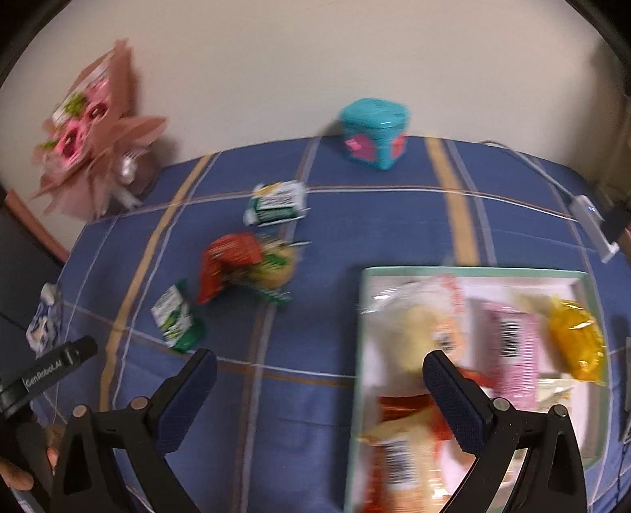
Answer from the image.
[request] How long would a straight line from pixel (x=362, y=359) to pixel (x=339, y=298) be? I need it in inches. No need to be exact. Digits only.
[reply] 3
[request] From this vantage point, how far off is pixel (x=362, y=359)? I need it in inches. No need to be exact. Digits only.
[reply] 7
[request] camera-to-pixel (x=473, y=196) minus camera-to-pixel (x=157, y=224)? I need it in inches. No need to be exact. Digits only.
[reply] -3
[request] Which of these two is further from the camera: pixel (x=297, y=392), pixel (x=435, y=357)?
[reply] pixel (x=297, y=392)
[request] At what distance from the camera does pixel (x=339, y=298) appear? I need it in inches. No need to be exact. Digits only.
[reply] 9
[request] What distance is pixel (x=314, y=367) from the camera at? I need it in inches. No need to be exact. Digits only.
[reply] 8
